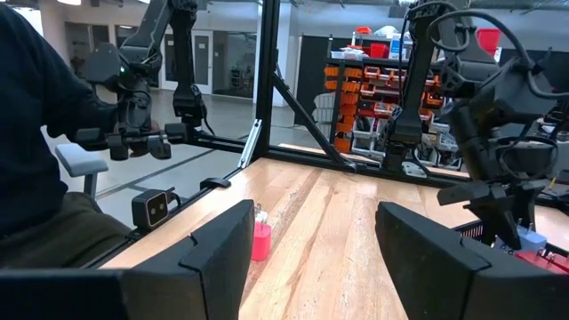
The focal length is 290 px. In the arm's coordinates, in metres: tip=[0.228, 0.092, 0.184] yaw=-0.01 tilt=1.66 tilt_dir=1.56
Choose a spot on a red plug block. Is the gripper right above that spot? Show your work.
Red plug block: pixel (261, 235)
Going straight down, the gripper lands: below the picture
Error right in the picture ≈ -0.030 m
Error up in the picture ≈ 0.244 m
Picture right, in the arm's axes = (cos(yaw), sin(yaw)) = (cos(-0.01), sin(-0.01)) = (1.000, -0.010)
Picture up, in the arm's axes = (-sin(yaw), cos(yaw)) = (0.010, 1.000)
Move = error right · picture right + error up · picture up = -0.030 · (1.000, -0.010) + 0.244 · (0.010, 1.000) = (-0.028, 0.244) m
Target = tip + move = (0.228, 0.092) + (-0.028, 0.244) = (0.200, 0.336) m
Distance to move = √((-0.028)² + 0.244²) = 0.246 m
Lined up (within 0.02 m)? 0.246 ≥ 0.02, so no
